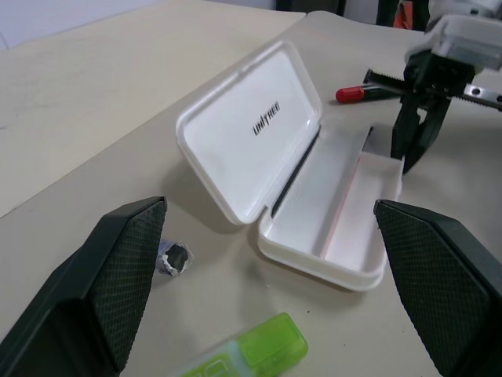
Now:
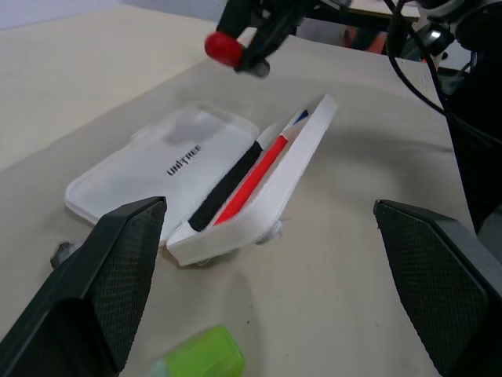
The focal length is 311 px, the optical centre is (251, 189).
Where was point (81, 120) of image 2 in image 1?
[150, 118]
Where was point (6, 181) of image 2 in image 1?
[93, 176]
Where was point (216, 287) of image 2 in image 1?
[279, 278]
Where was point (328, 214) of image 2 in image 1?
hidden
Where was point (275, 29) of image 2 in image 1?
moved
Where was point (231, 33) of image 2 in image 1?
moved
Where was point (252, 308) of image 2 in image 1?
[313, 299]
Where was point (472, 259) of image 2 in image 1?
on the gripper
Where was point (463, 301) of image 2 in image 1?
on the gripper
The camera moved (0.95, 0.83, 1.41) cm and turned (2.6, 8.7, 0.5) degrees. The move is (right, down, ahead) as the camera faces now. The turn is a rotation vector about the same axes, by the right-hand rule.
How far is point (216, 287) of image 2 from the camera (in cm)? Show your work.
Same point in image 1: (279, 278)
Lens distortion: small
Corrected for the turn = (279, 278) rotated by (-2.6, -8.7, -0.5) degrees = (233, 293)
Parallax in x = 233 - 216 = 17 px
Pixels from centre = 233 - 251 = -18 px
Depth = (focal length * move right - pixels from centre * move ahead) / parallax = (311 * 0.95 - (-18) * 1.41) / 17 = (295.45 - (-25.38)) / 17 = 320.83 / 17 = 18.9 cm
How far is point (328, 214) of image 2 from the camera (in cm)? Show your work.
Same point in image 1: hidden, so can't triangulate
Depth by eye ≈ 24.4 cm
